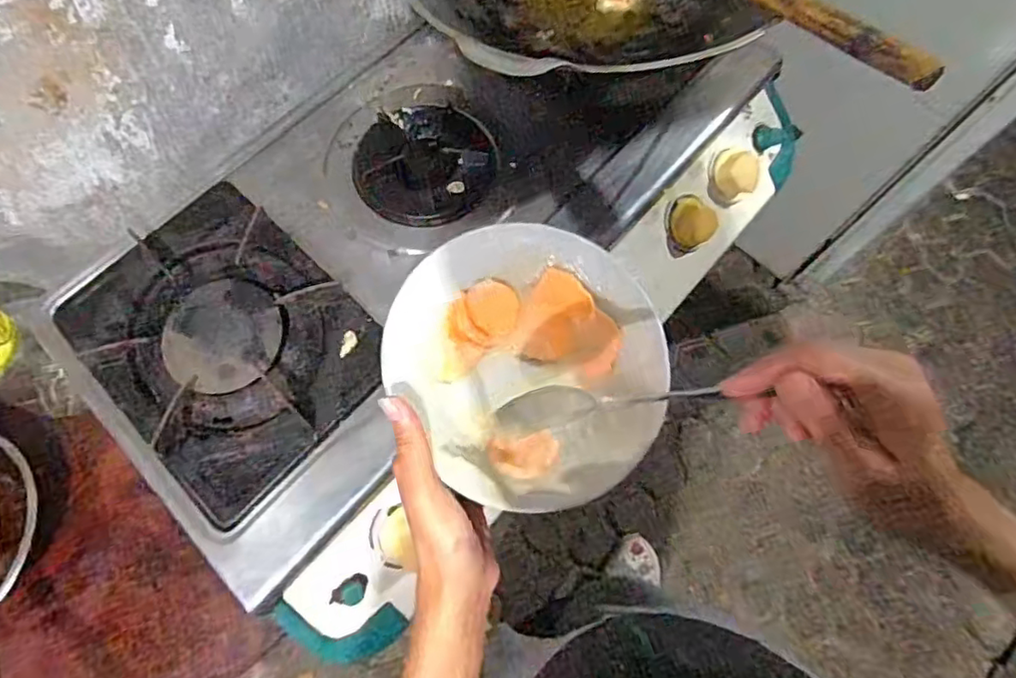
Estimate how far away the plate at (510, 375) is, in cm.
37.6
